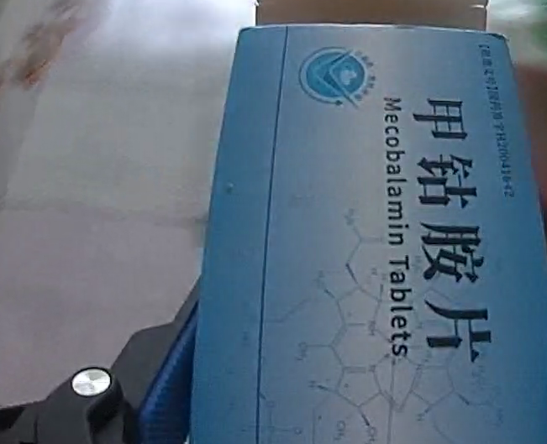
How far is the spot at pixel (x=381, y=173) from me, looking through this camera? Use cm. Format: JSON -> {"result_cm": 10.0}
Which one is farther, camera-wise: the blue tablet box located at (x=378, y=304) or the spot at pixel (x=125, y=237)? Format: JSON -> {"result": "spot at pixel (x=125, y=237)"}
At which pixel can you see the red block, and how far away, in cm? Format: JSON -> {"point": null, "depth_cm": null}
